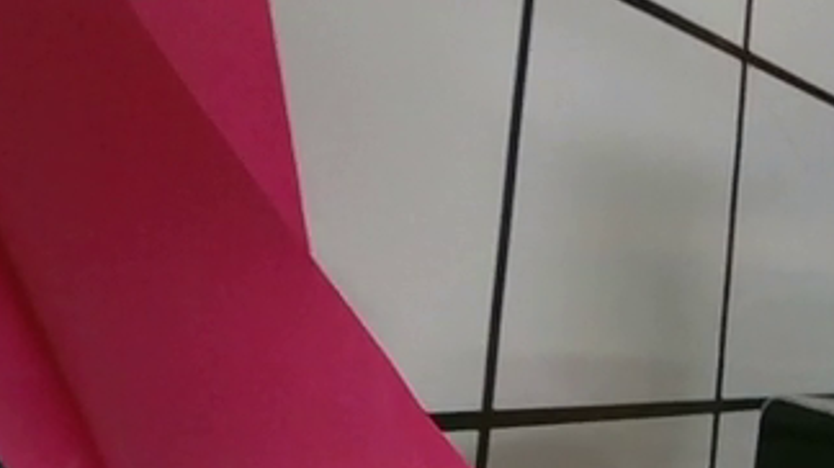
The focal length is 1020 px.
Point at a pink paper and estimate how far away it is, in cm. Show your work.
Location: (220, 366)
Edges: (66, 376), (311, 262)
Size in the image = sqrt((311 - 66)^2 + (376 - 262)^2) = 270 px
Real size ≈ 3.7 cm
Distance = focal length * real size / size in the image = 1020 * 3.7 / 270 = 14.0 cm
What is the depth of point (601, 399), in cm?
24.1
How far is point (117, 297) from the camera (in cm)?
14.0
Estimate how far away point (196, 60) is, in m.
0.156
